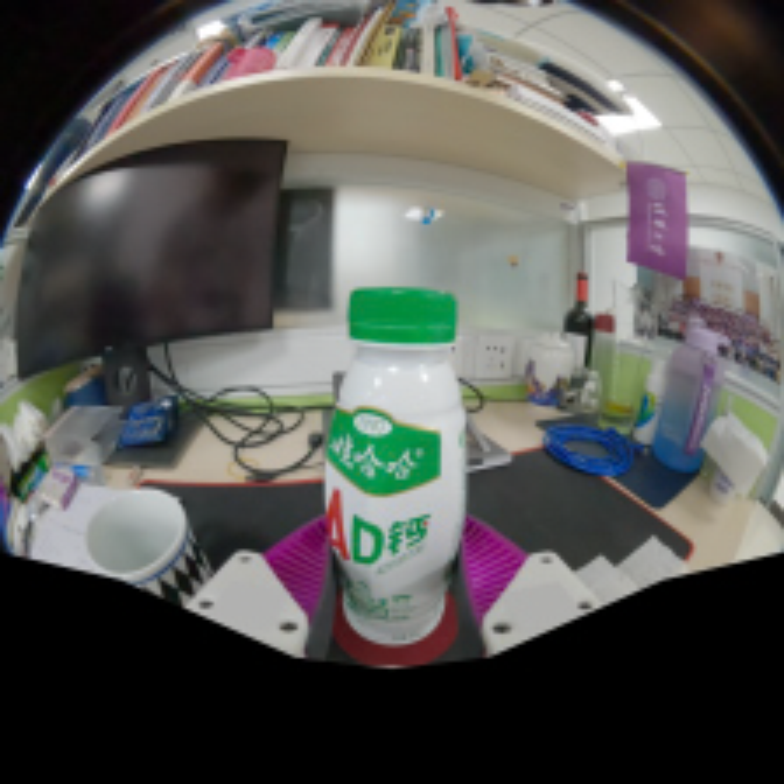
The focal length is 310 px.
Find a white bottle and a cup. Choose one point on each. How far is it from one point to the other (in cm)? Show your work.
White bottle: at (397, 446), depth: about 9.8 cm
Cup: at (155, 530), depth: about 13.5 cm
Gap in the image plane: about 17.4 cm
Depth gap = 13.5 - 9.8 = 3.7 cm
Total distance = sqrt(gap in the image plane^2 + depth gap^2) = sqrt(17.4^2 + 3.7^2) = 17.8 cm
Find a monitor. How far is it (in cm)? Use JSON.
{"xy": [166, 243], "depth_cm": 30.2}
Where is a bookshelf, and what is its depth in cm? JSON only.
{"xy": [519, 148], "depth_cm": 34.6}
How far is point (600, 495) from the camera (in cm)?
28.0
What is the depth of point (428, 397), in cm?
10.0
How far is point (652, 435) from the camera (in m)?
0.366
